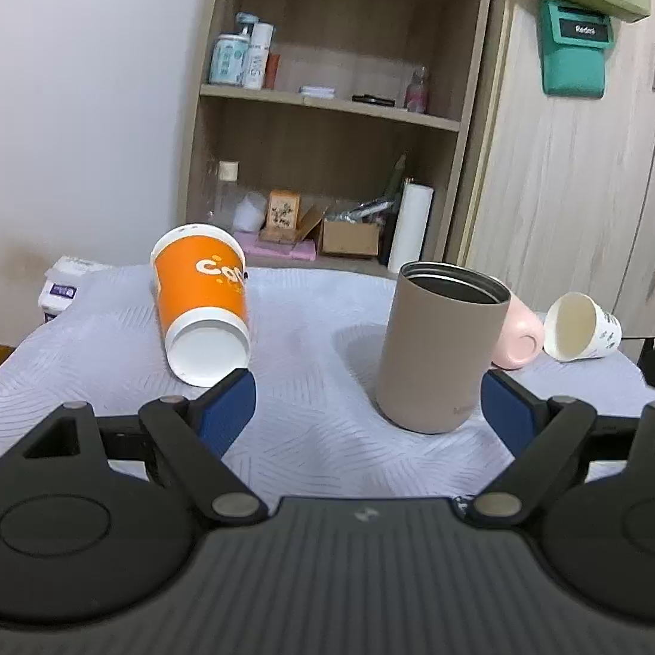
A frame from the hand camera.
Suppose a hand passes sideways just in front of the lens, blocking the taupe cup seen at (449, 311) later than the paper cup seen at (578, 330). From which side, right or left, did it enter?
Right.

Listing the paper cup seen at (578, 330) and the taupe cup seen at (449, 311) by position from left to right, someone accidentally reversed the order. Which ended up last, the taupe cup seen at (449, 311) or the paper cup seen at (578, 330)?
The taupe cup.

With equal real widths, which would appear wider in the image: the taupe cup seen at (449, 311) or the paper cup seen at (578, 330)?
The taupe cup.

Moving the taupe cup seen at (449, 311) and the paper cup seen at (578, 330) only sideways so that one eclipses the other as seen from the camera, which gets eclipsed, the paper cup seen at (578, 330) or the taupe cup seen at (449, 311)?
The paper cup.

